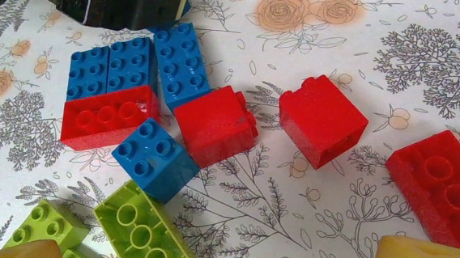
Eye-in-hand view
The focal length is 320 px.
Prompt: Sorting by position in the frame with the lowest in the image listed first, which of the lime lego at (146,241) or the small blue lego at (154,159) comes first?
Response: The lime lego

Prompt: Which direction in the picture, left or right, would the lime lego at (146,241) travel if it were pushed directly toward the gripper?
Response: Right

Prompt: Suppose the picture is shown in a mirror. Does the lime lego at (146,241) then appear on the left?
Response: No

